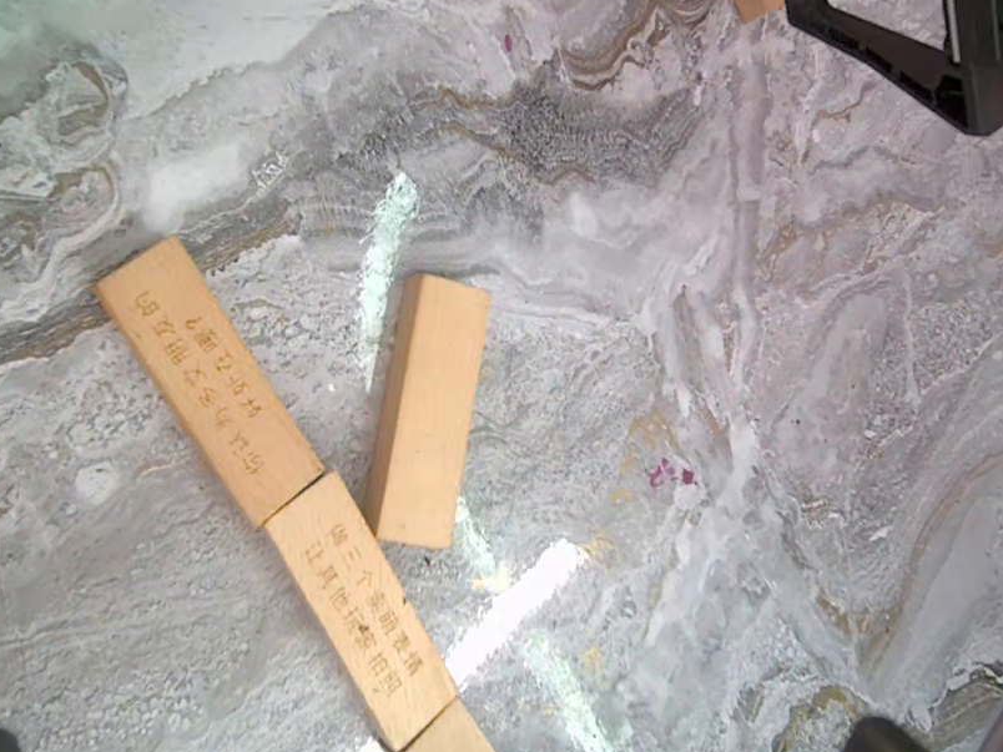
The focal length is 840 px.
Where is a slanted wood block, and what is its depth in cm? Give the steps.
Position in the image: (440, 312)
Endpoints: (383, 404), (471, 418)
Size in pixels = √((471 - 383)² + (418 - 404)²) = 89 px
Real size ≈ 2.8 cm
Distance from the camera = focal length × real size / size in pixels = 840 × 2.8 / 89 = 26.4 cm
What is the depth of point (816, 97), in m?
0.351
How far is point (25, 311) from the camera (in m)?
0.222
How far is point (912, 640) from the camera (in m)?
0.350
